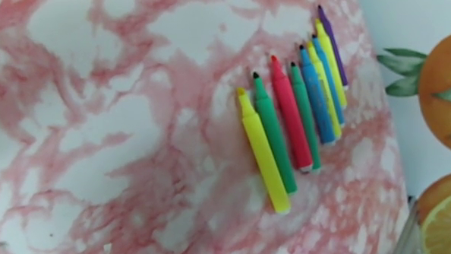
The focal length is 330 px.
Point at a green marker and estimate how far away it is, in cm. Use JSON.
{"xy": [298, 84], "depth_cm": 33.8}
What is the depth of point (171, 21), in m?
0.232
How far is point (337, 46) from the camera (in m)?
0.447
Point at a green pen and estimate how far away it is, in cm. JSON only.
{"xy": [264, 106], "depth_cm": 29.4}
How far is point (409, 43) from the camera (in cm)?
57.9
